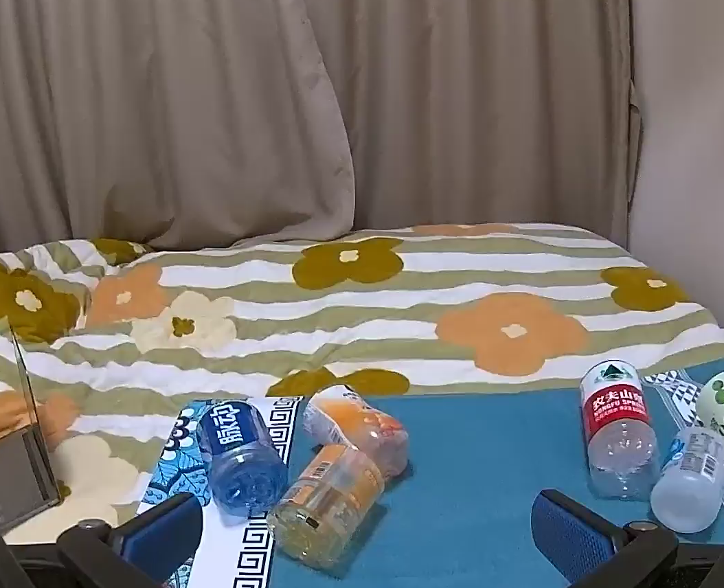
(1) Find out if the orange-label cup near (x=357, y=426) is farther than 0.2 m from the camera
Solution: yes
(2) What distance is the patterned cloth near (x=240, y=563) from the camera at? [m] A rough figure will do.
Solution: I'd say 0.35 m.
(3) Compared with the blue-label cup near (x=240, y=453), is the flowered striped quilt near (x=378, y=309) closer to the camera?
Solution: no
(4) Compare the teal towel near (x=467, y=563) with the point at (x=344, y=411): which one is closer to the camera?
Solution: The teal towel near (x=467, y=563) is nearer.
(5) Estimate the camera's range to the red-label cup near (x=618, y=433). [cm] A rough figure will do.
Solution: Roughly 37 cm.
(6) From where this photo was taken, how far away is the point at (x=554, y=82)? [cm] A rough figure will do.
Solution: The camera is 143 cm from the point at (x=554, y=82).
